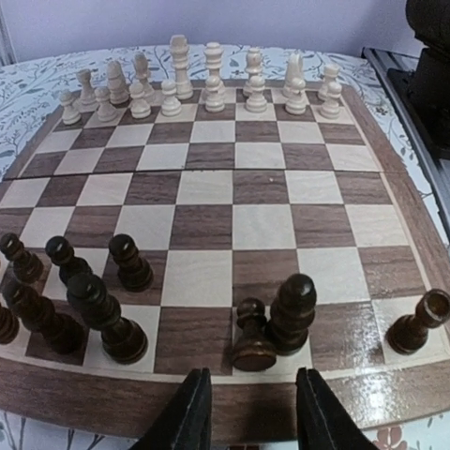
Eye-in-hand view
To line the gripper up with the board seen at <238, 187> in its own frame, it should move 0.01 metres left and 0.03 metres up.
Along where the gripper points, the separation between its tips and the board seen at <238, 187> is 0.11 metres.
